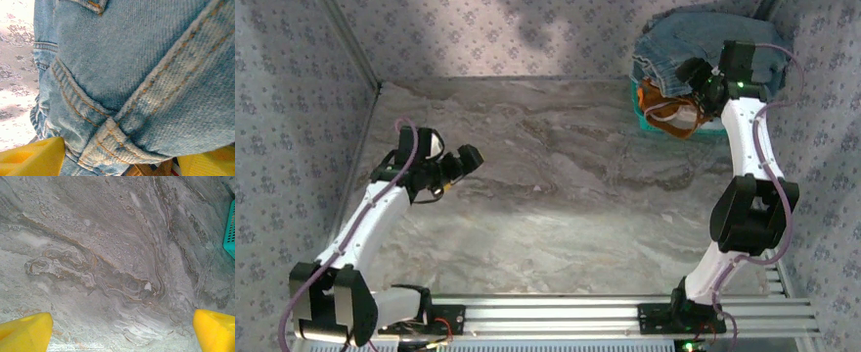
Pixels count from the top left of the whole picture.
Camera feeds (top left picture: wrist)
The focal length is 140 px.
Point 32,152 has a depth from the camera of 7.0 cm.
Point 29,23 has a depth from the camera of 27.3 cm.
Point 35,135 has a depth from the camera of 61.9 cm.
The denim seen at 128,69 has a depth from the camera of 6.8 cm.
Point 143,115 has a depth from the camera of 6.5 cm.
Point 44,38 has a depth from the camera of 20.8 cm.
